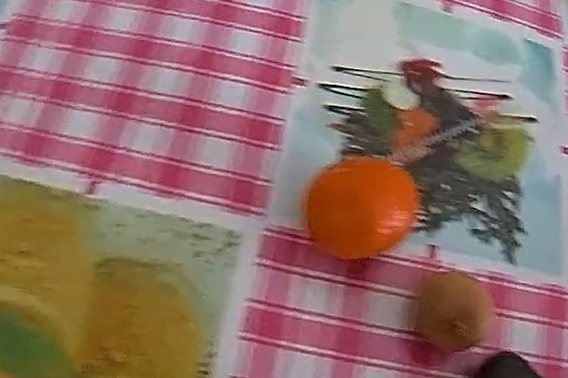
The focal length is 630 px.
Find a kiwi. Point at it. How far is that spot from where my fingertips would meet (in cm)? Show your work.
Where the fingertips would meet: at (244, 364), depth ≈ 13.1 cm
Kiwi: at (452, 314), depth ≈ 18.6 cm
Ahead = object depth - fingertip depth = 18.6 - 13.1 = 5.5 cm
Right of the fingertips ≈ 6.5 cm
Down from the fingertips ≈ 0.0 cm
Distance = sqrt(ahead^2 + right^2 + down^2) = sqrt(5.5^2 + 6.5^2 + 0.0^2) = 8.5 cm
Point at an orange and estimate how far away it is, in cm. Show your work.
Position in the image: (362, 204)
Edge pixels: (310, 235), (410, 177)
Span in pixels = sqrt((410 - 310)^2 + (235 - 177)^2) = 116 px
Actual span ≈ 3.7 cm
Depth = focal length * actual span / span in pixels = 630 * 3.7 / 116 = 20.1 cm
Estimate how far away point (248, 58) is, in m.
0.25
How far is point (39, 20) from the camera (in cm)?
24.8
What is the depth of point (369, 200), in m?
0.19
